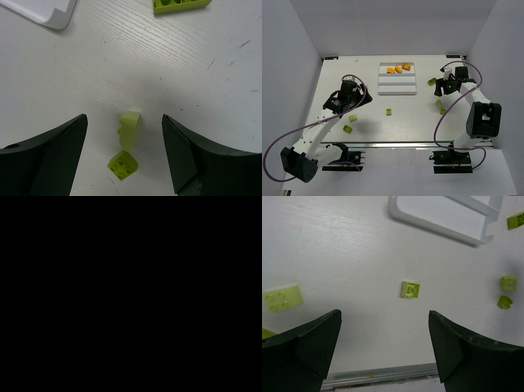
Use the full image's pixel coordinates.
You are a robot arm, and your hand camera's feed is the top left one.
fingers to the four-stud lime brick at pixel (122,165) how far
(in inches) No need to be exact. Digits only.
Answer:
4
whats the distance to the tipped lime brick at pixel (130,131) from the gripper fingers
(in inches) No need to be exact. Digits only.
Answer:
2
